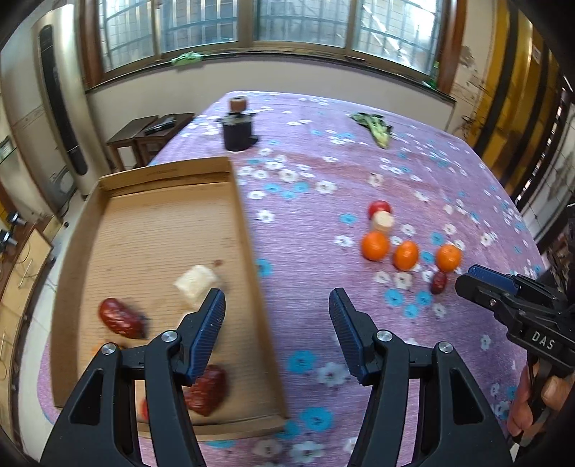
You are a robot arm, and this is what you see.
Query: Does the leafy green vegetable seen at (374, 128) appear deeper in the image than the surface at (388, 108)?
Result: No
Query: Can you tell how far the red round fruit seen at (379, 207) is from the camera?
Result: From where the picture was taken, the red round fruit seen at (379, 207) is about 0.260m away.
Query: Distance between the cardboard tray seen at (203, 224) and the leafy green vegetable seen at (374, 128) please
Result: distance from the cardboard tray seen at (203, 224) to the leafy green vegetable seen at (374, 128) is roughly 0.441m
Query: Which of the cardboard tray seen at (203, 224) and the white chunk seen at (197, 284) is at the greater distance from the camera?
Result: Measured from the camera, the farther of the cardboard tray seen at (203, 224) and the white chunk seen at (197, 284) is the cardboard tray.
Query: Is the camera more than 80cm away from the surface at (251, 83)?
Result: Yes
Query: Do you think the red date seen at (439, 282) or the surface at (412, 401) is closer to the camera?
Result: Between the red date seen at (439, 282) and the surface at (412, 401), the one closer to the camera is the surface at (412, 401).
